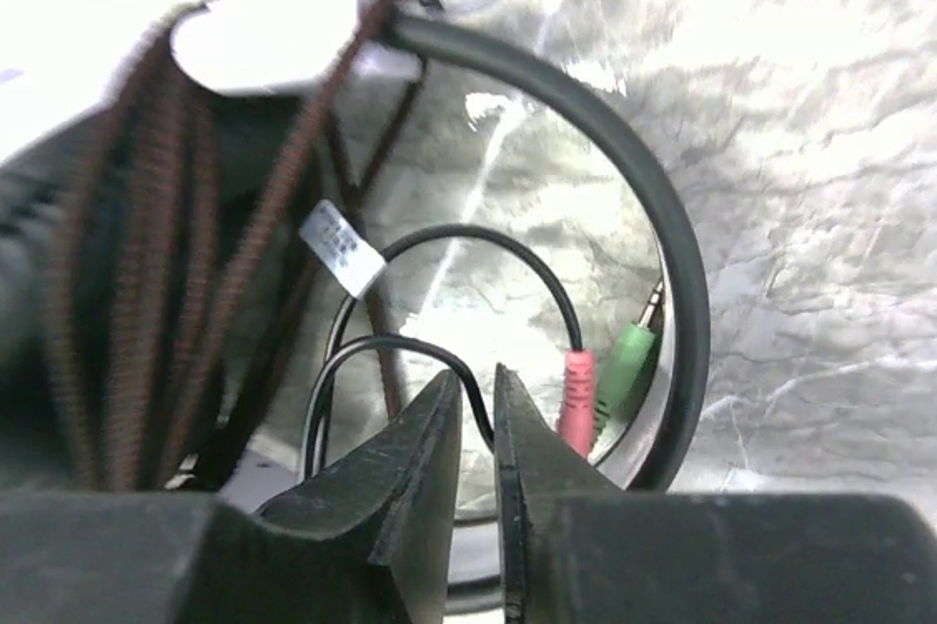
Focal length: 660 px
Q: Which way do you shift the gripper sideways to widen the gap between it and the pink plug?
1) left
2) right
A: 1
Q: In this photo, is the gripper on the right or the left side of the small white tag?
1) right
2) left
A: 1
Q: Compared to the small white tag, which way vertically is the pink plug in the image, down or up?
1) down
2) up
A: 1
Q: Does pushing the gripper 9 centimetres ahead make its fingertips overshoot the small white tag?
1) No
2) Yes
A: 2
